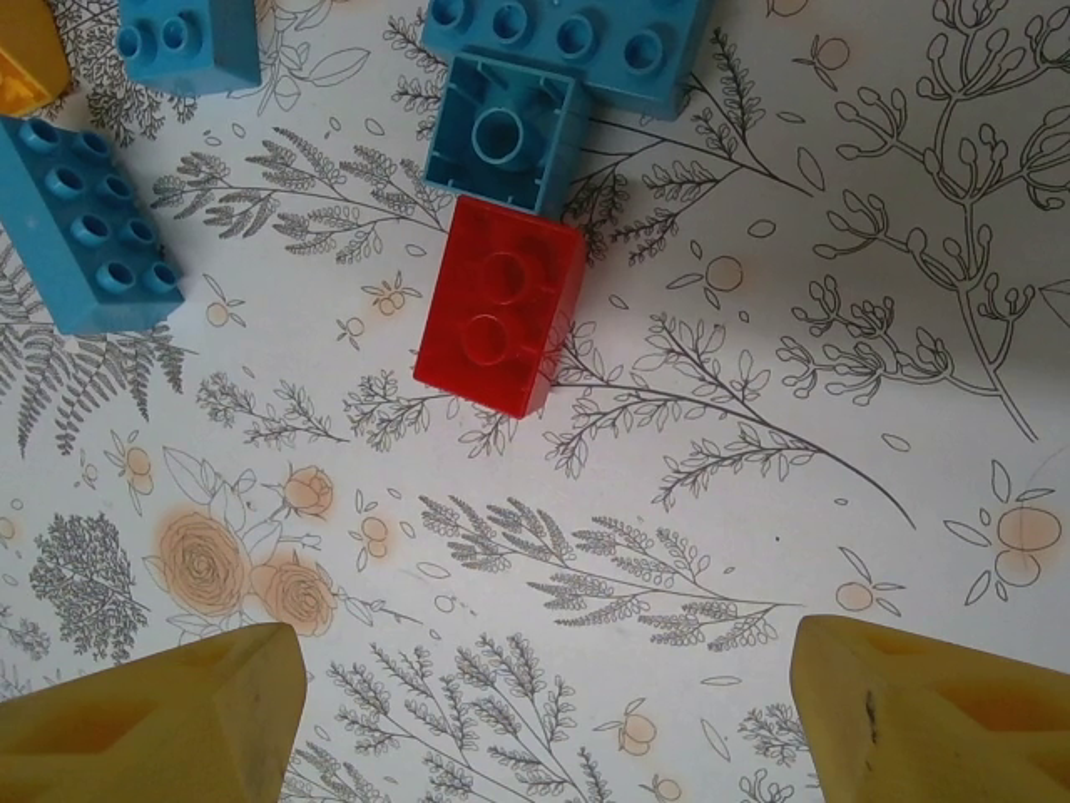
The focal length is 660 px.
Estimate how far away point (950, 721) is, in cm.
6.2
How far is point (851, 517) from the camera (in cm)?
16.5
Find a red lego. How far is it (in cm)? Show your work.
Pixel: (510, 276)
Endpoints: (474, 400), (527, 215)
Size in the image = √((527 - 474)² + (400 - 215)²) = 192 px
Actual size ≈ 4.7 cm
Distance = focal length · actual size / size in the image = 660 · 4.7 / 192 = 16.2 cm
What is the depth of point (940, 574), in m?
0.161
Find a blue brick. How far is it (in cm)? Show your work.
Pixel: (87, 246)
Endpoints: (19, 253), (133, 191)
Size in the image = √((133 - 19)² + (253 - 191)²) = 130 px
Actual size ≈ 3.8 cm
Distance = focal length · actual size / size in the image = 660 · 3.8 / 130 = 19.3 cm
